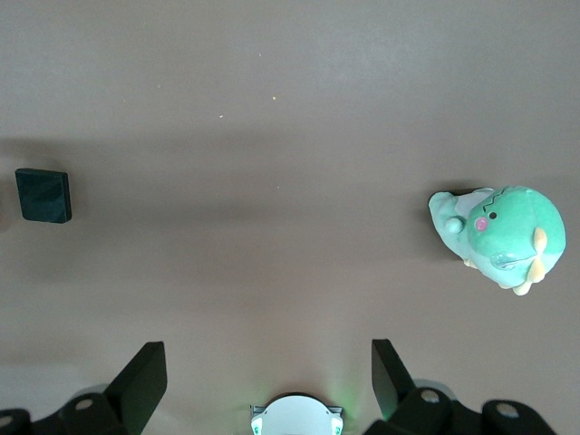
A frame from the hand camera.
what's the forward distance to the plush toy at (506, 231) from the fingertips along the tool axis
239 mm from the fingertips.
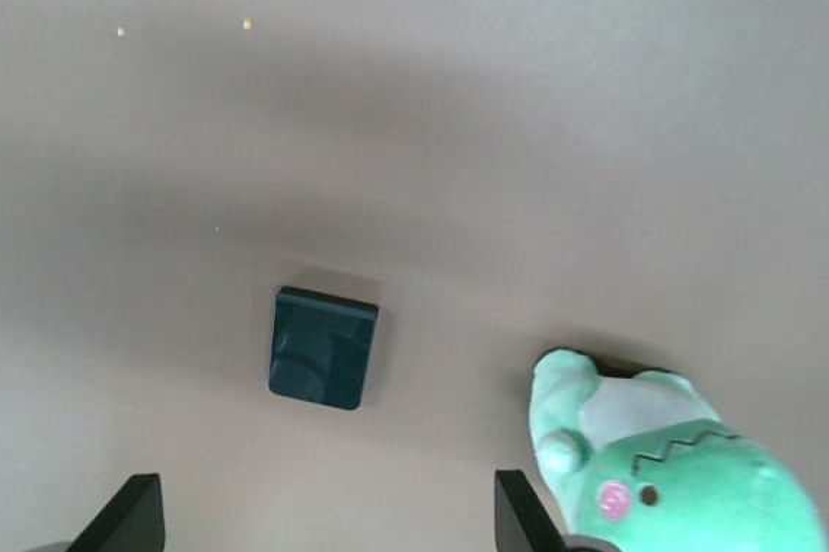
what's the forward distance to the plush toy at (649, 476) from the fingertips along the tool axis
78 mm from the fingertips.
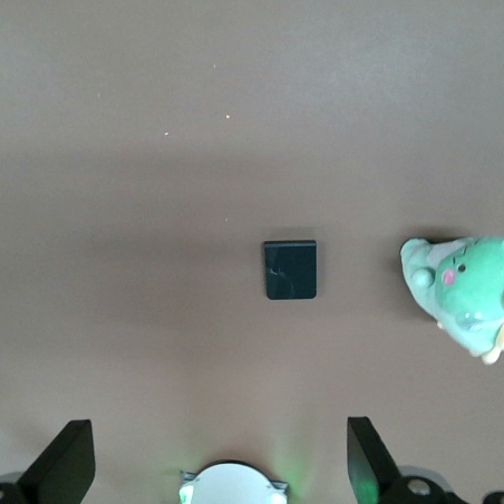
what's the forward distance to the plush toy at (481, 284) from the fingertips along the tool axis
262 mm from the fingertips.
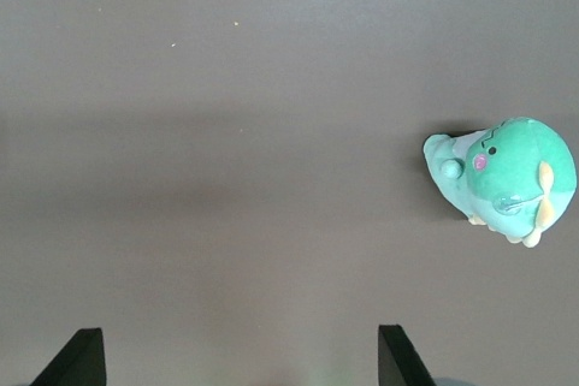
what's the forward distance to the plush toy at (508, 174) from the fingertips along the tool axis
294 mm from the fingertips.
